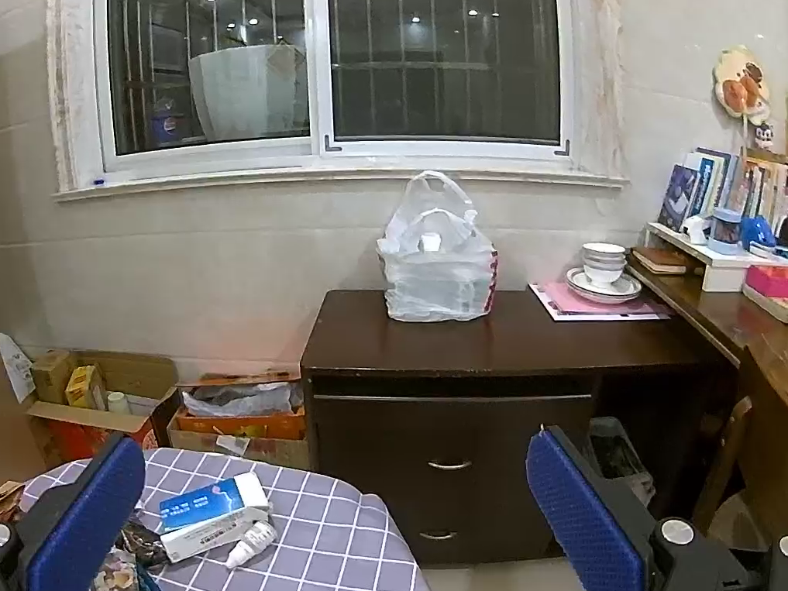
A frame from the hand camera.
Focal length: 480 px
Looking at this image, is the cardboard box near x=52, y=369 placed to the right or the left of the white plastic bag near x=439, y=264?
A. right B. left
B.
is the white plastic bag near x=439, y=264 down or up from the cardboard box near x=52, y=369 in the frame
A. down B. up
B.
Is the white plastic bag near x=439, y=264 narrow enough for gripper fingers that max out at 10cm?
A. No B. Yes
A.
